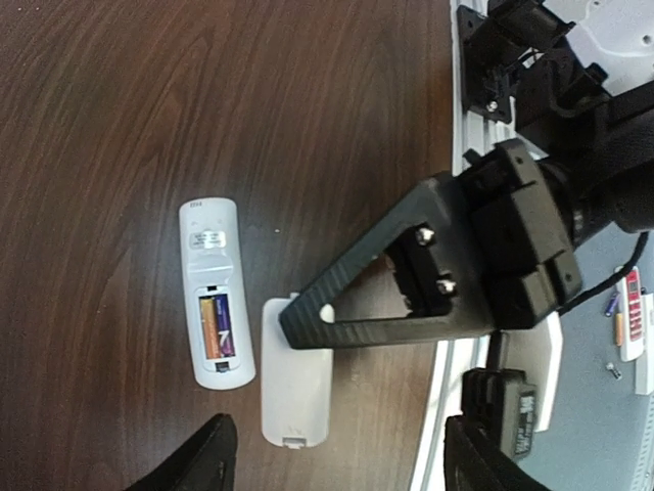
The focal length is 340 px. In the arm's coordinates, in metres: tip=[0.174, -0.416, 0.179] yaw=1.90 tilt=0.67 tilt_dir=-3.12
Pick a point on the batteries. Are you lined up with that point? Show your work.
Batteries: at (219, 327)
Spot straight below the gripper: (318, 408)
Gap right in the picture ≈ -0.052 m
Gap up in the picture ≈ 0.029 m
Picture right, in the arm's axes = (cos(yaw), sin(yaw)) = (cos(1.90), sin(1.90)) = (-0.323, 0.946)
Picture up, in the arm's axes = (-sin(yaw), cos(yaw)) = (-0.946, -0.323)
Move = gap right × picture right + gap up × picture up = -0.052 × (-0.323, 0.946) + 0.029 × (-0.946, -0.323) = (-0.011, -0.059) m
Goal = tip + move = (0.174, -0.416) + (-0.011, -0.059) = (0.163, -0.475) m
Distance to move = √((-0.011)² + (-0.059)²) = 0.060 m
Lined up (within 0.02 m)? 0.060 ≥ 0.02, so no
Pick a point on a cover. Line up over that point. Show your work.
Cover: at (296, 394)
Spot straight below the gripper: (318, 408)
Gap right in the picture ≈ -0.008 m
Gap up in the picture ≈ 0.006 m
Picture right, in the arm's axes = (cos(yaw), sin(yaw)) = (cos(1.90), sin(1.90)) = (-0.323, 0.946)
Picture up, in the arm's axes = (-sin(yaw), cos(yaw)) = (-0.946, -0.323)
Move = gap right × picture right + gap up × picture up = -0.008 × (-0.323, 0.946) + 0.006 × (-0.946, -0.323) = (-0.003, -0.010) m
Goal = tip + move = (0.174, -0.416) + (-0.003, -0.010) = (0.171, -0.426) m
Distance to move = √((-0.003)² + (-0.010)²) = 0.010 m
Lined up to begin with (within 0.02 m)? 0.010 < 0.02, so yes
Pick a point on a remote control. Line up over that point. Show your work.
Remote control: at (209, 261)
Spot straight below the gripper: (318, 408)
Gap right in the picture ≈ -0.060 m
Gap up in the picture ≈ 0.077 m
Picture right, in the arm's axes = (cos(yaw), sin(yaw)) = (cos(1.90), sin(1.90)) = (-0.323, 0.946)
Picture up, in the arm's axes = (-sin(yaw), cos(yaw)) = (-0.946, -0.323)
Move = gap right × picture right + gap up × picture up = -0.060 × (-0.323, 0.946) + 0.077 × (-0.946, -0.323) = (-0.053, -0.082) m
Goal = tip + move = (0.174, -0.416) + (-0.053, -0.082) = (0.121, -0.498) m
Distance to move = √((-0.053)² + (-0.082)²) = 0.098 m
Lined up to begin with (within 0.02 m)? 0.098 ≥ 0.02, so no
